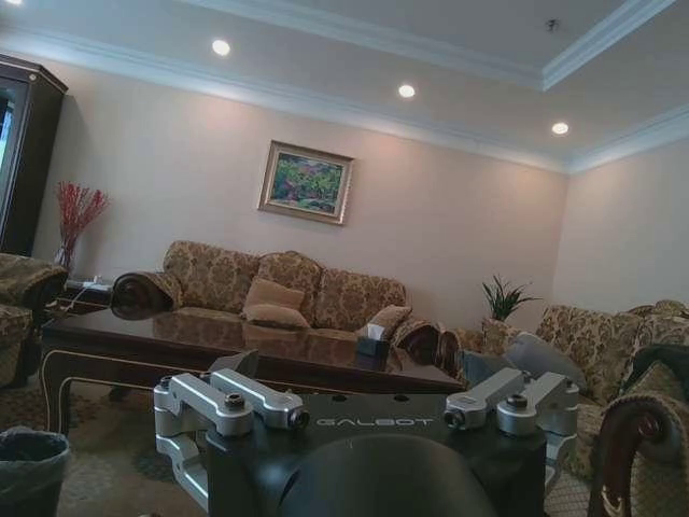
closer to camera (the spot at pixel column 382, row 364 vs the spot at pixel column 598, row 93): the spot at pixel column 382, row 364
camera-to-spot at pixel column 193, row 332 distance: 1.93 meters
nearer the camera, the spot at pixel column 50, row 105 or the spot at pixel column 676, row 86: the spot at pixel column 676, row 86
the spot at pixel column 202, row 168 → the spot at pixel column 598, row 93 length: 3.24 meters
depth reading for the spot at pixel column 27, row 221: 3.42 meters
the spot at pixel column 27, row 221 to the spot at pixel column 193, row 332 dist: 2.49 meters
the spot at pixel column 202, row 168 depth: 3.79 meters
